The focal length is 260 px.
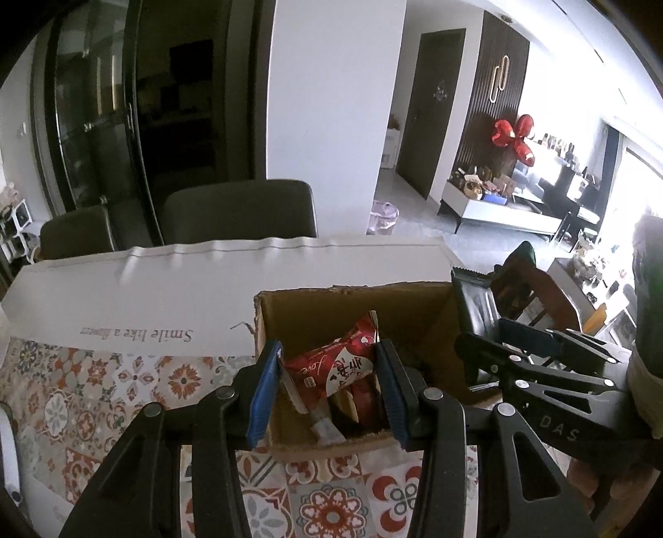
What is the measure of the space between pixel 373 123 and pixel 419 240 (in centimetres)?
80.3

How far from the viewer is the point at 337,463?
247 millimetres

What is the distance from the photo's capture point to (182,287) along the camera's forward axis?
1.392 ft

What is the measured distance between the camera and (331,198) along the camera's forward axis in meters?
1.326

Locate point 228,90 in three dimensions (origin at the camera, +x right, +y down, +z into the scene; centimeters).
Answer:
(-50.6, -96.2, 94.2)

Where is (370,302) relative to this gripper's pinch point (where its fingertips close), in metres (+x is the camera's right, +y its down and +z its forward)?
(0.044, -0.013, 0.135)

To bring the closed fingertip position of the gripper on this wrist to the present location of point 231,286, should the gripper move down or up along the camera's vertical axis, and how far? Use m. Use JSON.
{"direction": "up", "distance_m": 0.027}

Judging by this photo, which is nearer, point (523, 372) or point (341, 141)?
point (523, 372)

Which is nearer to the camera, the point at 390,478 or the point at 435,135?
the point at 390,478

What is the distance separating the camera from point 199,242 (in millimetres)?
531

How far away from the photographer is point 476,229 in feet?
7.459

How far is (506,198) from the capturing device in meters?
1.911

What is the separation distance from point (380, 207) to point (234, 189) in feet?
4.624

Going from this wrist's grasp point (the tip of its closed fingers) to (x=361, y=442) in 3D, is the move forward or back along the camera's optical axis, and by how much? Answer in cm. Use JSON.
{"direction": "forward", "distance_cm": 2.2}

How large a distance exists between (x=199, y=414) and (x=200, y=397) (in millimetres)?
285

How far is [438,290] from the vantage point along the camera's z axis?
0.274 metres

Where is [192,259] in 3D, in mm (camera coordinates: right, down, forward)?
(-286, -47, 483)

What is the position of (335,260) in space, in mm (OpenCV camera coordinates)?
(13, -44, 523)

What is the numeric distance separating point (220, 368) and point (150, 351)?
0.418ft

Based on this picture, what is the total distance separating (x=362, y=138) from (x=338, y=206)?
1.330 ft

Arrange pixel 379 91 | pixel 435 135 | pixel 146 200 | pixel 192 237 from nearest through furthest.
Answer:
pixel 192 237
pixel 379 91
pixel 146 200
pixel 435 135

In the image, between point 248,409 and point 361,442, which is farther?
point 361,442

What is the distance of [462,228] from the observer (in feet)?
7.355

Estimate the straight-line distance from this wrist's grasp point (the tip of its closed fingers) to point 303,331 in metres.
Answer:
0.153

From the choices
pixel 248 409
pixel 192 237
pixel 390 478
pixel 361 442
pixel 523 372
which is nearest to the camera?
pixel 248 409

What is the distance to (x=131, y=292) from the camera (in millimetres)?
395

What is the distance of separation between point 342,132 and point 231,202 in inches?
32.06
